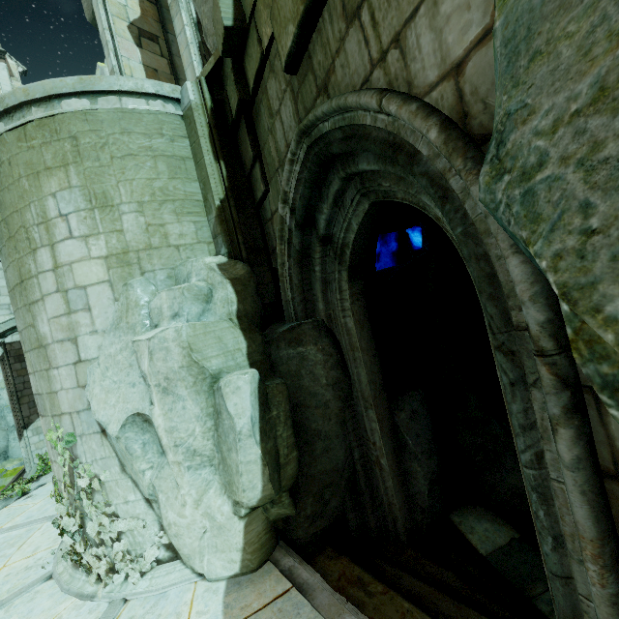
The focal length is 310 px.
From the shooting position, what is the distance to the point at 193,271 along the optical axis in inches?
198

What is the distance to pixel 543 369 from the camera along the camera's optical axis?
1.62m

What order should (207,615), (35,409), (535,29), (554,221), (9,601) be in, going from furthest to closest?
(35,409) → (9,601) → (207,615) → (535,29) → (554,221)

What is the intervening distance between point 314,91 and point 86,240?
4093 millimetres

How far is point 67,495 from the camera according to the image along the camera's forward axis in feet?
17.4

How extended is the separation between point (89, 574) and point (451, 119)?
296 inches

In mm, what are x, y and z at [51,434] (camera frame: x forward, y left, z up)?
(4781, 3982, -1935)

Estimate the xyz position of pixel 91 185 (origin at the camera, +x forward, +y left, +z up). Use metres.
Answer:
(4.87, 3.43, 1.96)

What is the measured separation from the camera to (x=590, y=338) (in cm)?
89

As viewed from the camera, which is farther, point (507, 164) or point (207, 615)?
point (207, 615)

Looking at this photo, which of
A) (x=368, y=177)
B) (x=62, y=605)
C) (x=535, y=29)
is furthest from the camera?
(x=62, y=605)

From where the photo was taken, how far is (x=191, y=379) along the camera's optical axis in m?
4.20

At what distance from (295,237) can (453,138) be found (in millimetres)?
2990

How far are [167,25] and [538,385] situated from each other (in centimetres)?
1632

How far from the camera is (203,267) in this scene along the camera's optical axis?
4.99 metres

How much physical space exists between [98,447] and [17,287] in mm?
3012

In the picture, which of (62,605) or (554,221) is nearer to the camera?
(554,221)

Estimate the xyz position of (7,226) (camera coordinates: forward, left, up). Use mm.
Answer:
(5172, 5051, 1382)

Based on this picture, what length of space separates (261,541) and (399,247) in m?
10.2

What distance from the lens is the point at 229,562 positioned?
14.8ft

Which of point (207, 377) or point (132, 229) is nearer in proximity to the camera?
point (207, 377)

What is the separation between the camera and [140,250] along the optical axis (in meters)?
4.98

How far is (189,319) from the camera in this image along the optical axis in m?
4.50
